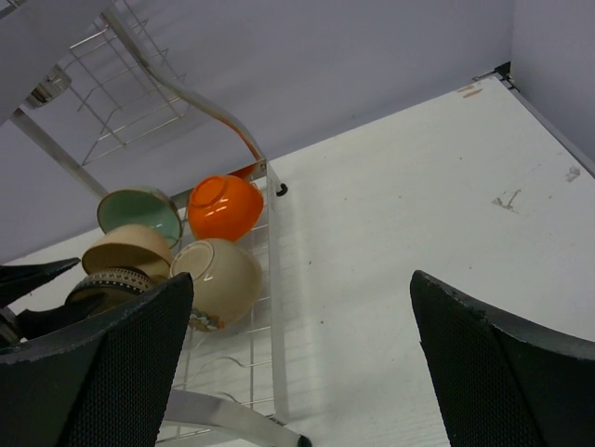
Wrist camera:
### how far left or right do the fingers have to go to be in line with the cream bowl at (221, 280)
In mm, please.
For the cream bowl: 89 mm to the left.

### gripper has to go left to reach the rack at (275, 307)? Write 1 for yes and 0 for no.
1

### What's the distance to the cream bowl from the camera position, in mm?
397 mm, roughly.

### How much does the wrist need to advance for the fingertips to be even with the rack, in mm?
About 110 mm.

